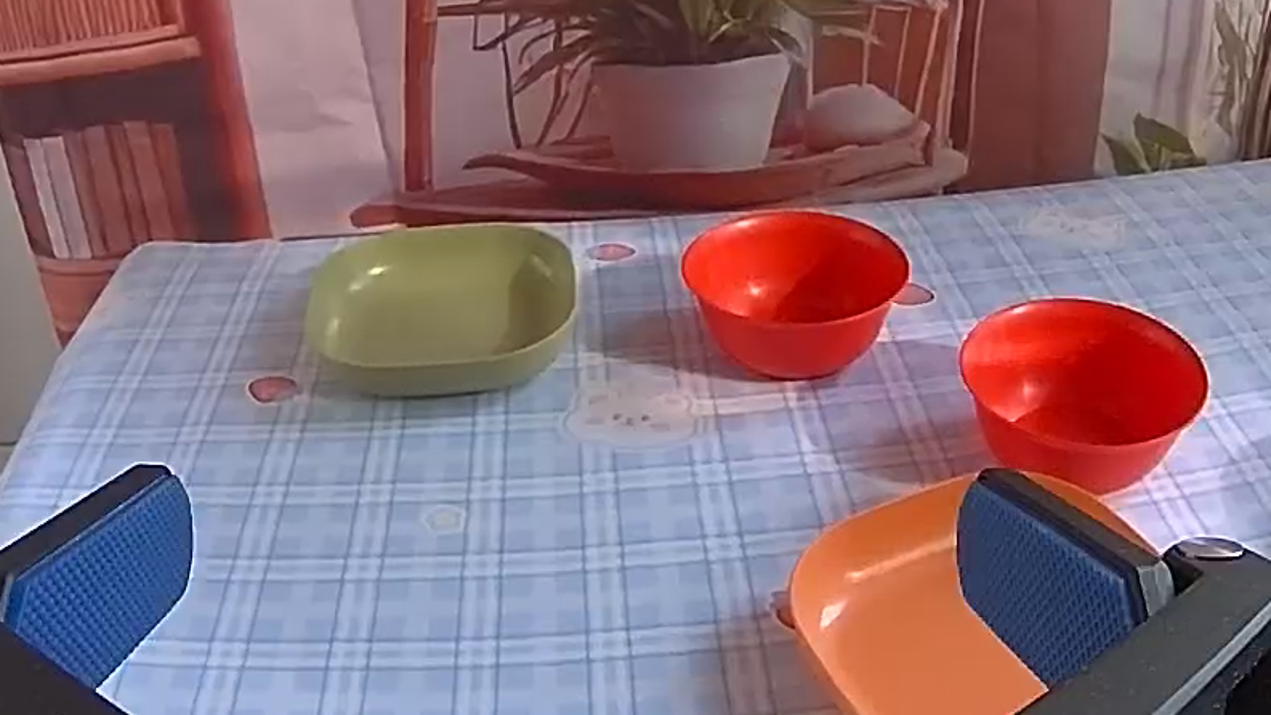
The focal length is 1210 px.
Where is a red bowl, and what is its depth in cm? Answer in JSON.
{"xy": [818, 284], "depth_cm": 66.7}
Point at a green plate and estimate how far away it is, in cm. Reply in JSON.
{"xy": [462, 307], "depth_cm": 70.7}
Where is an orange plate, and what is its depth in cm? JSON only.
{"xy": [890, 632], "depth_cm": 44.5}
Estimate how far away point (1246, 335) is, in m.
0.60
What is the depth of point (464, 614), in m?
0.48
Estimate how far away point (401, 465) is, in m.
0.58
